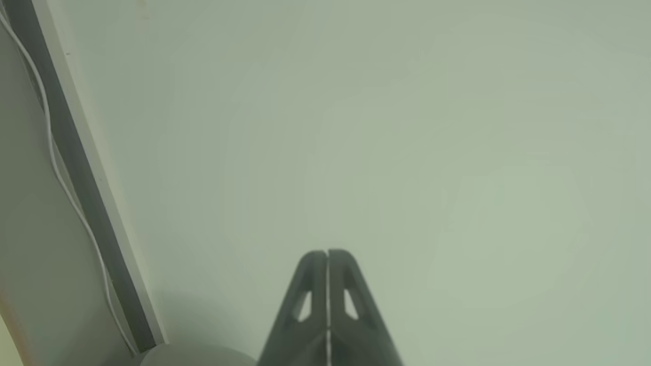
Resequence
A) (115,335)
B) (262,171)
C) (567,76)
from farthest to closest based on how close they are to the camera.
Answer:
(115,335) → (262,171) → (567,76)

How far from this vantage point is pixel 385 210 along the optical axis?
2.544 feet

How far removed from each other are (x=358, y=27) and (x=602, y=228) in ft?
1.774

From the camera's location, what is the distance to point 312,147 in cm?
74.1

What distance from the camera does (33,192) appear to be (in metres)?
0.698

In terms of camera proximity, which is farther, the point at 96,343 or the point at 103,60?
the point at 96,343

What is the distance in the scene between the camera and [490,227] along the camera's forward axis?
0.767 meters

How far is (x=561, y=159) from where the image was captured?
0.706 meters

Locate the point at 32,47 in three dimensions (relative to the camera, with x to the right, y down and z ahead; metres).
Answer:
(-0.457, -0.212, 0.696)

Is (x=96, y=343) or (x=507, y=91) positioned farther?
(x=96, y=343)

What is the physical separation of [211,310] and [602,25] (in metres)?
0.860

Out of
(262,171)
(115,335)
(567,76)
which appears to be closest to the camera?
(567,76)

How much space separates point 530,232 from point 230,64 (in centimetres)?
58.5

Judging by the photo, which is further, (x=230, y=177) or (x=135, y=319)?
(x=135, y=319)

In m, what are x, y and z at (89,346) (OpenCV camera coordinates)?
(-0.446, 0.308, 0.791)

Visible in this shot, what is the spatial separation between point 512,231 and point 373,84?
1.185ft

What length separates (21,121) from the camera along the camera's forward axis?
2.260 ft

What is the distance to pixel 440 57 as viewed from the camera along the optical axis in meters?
0.664

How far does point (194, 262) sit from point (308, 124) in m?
0.371

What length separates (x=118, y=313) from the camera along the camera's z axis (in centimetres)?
89.9

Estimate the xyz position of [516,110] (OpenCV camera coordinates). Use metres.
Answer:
(0.299, -0.113, 0.683)

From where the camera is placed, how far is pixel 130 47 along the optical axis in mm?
697

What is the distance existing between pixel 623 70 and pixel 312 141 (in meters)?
0.483
